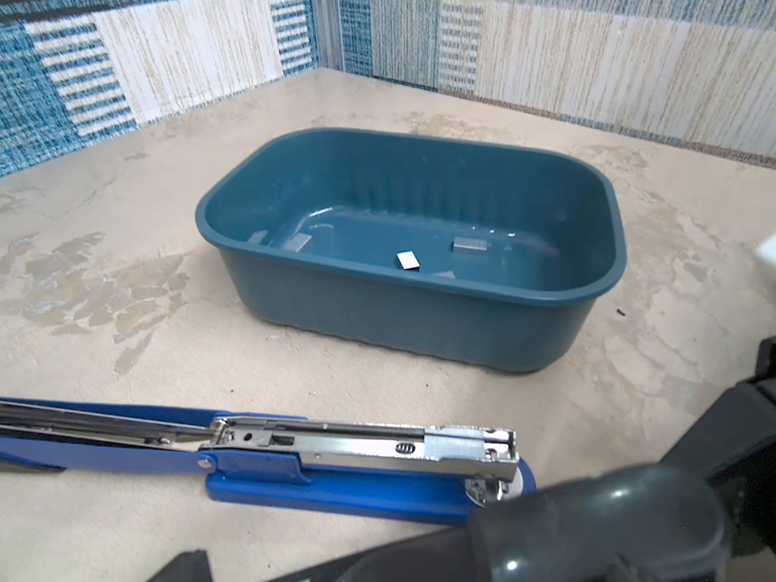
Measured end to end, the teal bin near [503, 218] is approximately 24cm.
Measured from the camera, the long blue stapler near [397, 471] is 18cm away.
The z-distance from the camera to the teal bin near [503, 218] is 33cm.
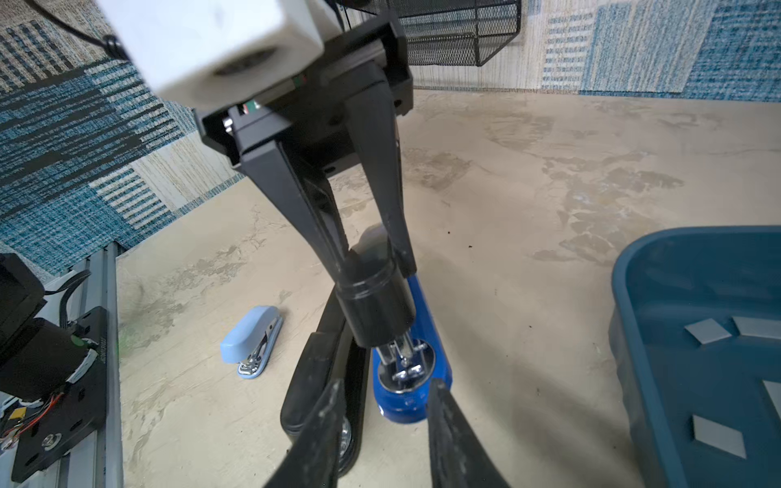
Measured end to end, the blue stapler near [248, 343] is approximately 6cm.
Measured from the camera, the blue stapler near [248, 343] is 24cm away.
